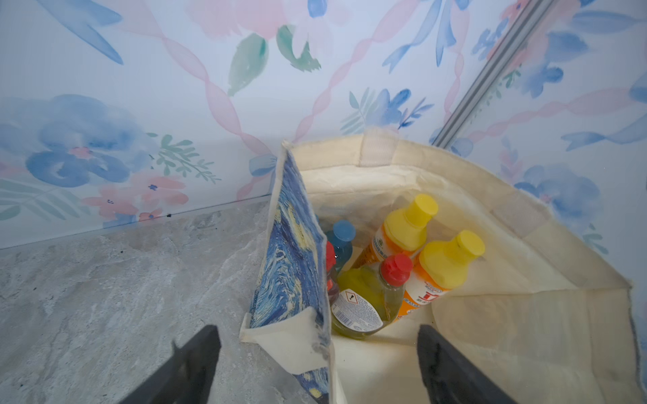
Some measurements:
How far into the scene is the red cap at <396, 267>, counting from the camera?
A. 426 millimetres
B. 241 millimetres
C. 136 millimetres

B

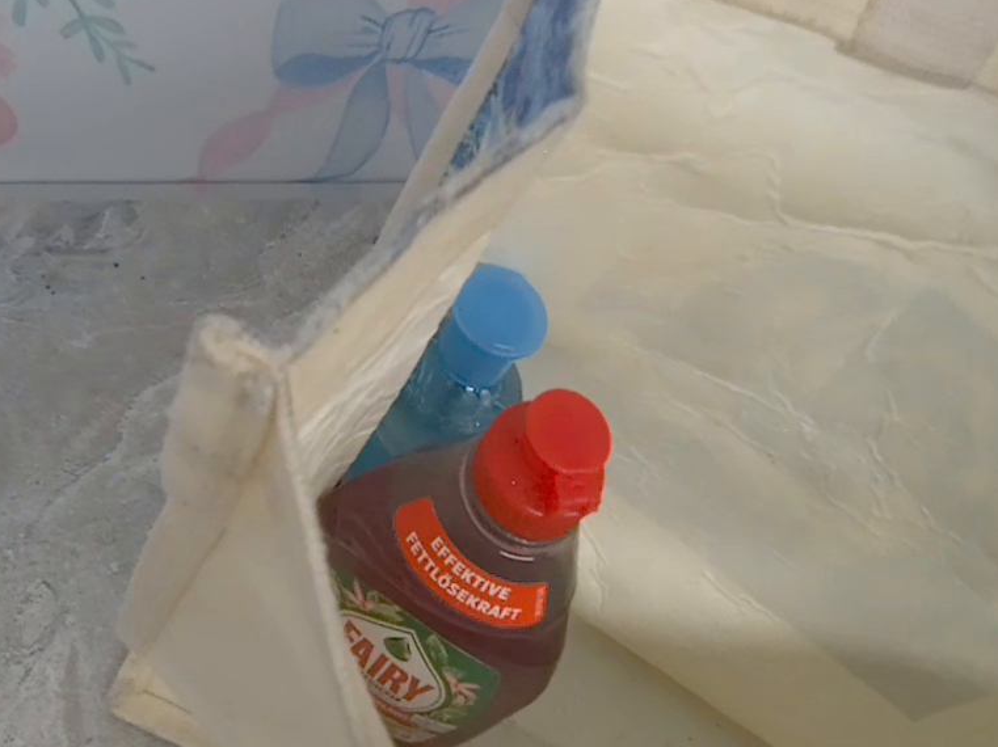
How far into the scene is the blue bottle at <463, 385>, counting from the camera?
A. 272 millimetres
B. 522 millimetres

A

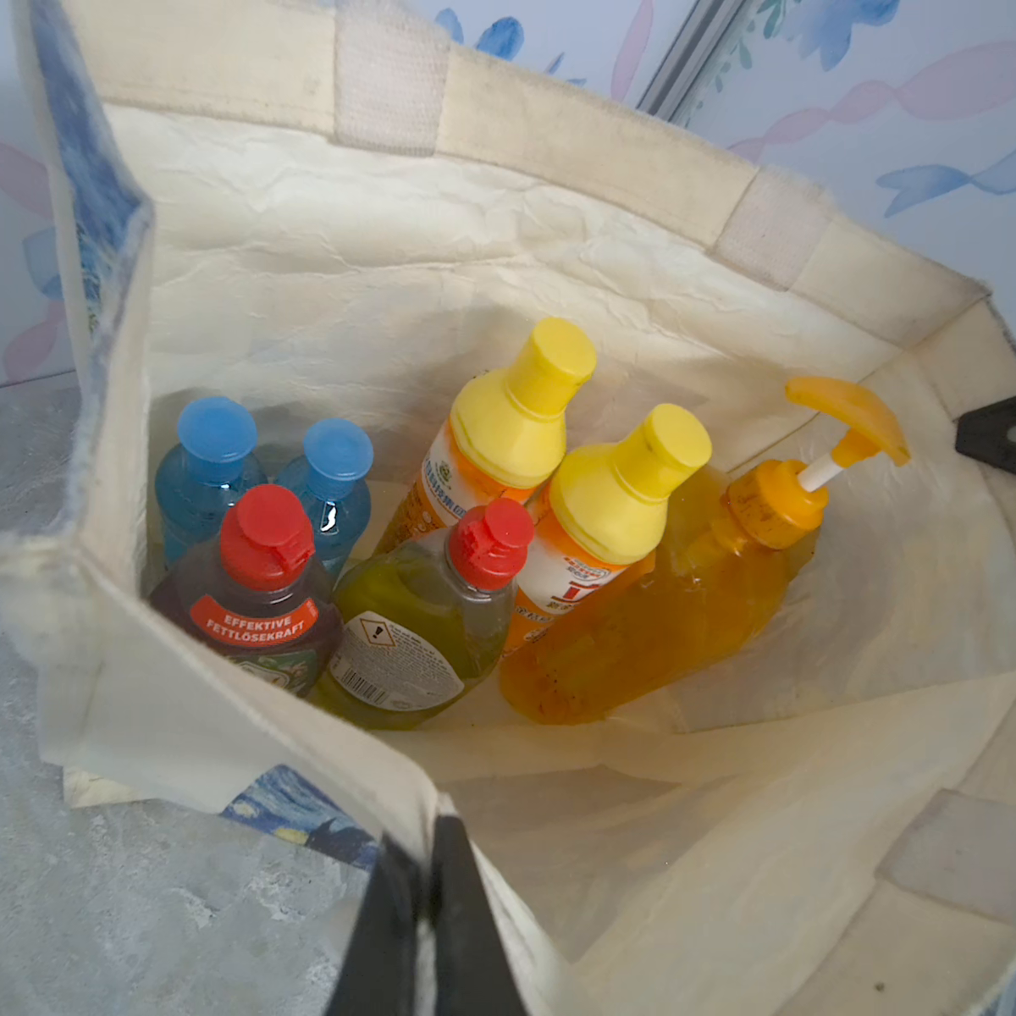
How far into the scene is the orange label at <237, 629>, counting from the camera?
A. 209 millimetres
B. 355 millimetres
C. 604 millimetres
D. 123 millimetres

A

